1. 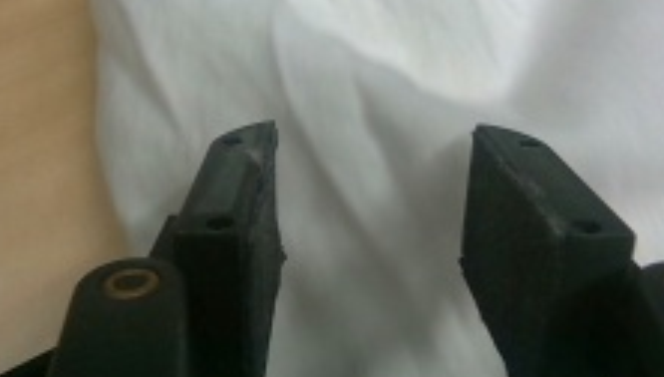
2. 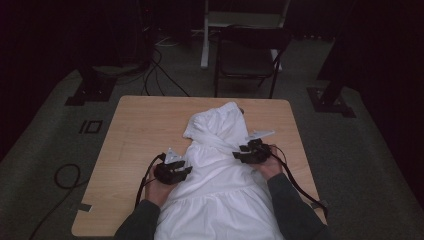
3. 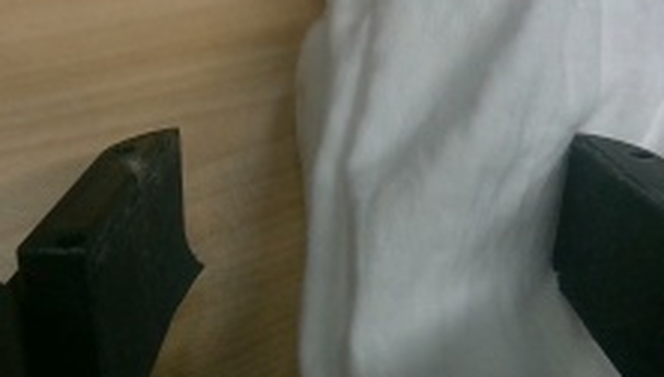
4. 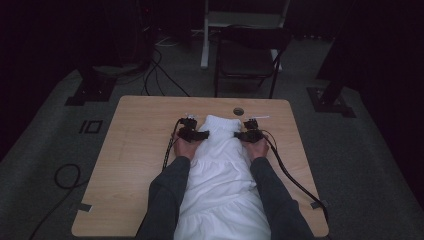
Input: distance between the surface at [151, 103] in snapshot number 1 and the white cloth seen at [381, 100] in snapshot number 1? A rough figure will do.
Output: approx. 5 cm
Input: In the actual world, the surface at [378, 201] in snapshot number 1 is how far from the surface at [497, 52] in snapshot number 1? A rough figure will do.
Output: approx. 7 cm
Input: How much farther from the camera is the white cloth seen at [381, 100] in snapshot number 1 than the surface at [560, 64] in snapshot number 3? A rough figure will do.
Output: 3 cm
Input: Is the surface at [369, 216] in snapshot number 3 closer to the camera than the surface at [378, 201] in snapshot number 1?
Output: yep
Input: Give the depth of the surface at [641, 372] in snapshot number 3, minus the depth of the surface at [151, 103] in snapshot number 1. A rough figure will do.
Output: -6 cm
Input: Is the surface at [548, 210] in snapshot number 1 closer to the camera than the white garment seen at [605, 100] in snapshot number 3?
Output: yep
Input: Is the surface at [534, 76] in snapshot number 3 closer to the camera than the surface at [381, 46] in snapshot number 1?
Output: yep
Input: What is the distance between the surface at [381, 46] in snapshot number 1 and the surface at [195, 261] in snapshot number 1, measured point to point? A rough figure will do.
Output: approx. 9 cm
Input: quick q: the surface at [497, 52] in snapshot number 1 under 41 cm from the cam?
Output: yep
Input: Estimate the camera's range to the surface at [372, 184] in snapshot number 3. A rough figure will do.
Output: approx. 9 cm
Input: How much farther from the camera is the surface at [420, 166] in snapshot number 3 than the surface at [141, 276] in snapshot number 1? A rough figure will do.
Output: 2 cm
